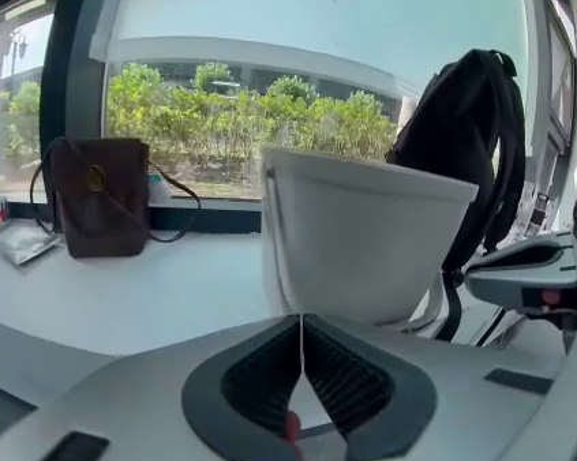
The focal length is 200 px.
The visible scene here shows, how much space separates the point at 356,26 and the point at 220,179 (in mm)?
498

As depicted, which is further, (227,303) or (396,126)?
(396,126)

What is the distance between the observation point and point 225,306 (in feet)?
0.823

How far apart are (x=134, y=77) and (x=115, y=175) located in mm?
262

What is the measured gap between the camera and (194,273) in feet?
0.974

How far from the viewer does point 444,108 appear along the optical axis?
29.0 centimetres

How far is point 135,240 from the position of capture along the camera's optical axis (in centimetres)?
29.8

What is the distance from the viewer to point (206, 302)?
9.90 inches

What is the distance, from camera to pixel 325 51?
355 millimetres

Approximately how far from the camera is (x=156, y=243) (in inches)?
13.56

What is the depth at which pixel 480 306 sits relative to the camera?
0.281m

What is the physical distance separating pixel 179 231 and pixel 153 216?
0.197 feet

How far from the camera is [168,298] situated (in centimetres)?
24.3

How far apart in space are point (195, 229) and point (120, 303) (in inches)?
8.46

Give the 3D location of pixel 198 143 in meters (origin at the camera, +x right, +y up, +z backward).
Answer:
(-0.207, 0.195, -0.425)

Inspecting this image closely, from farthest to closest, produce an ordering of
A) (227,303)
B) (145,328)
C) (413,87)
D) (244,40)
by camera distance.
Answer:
(413,87), (244,40), (227,303), (145,328)

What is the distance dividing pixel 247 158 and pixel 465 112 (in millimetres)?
500

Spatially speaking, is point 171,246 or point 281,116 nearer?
point 171,246

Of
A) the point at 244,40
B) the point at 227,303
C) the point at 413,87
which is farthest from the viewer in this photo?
the point at 413,87

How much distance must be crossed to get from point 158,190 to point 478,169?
25.48 inches

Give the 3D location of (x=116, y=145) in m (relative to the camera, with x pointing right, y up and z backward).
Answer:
(-0.269, 0.127, -0.252)

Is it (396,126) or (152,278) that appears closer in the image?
(152,278)

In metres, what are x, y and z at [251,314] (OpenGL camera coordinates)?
(-0.045, -0.103, -0.244)
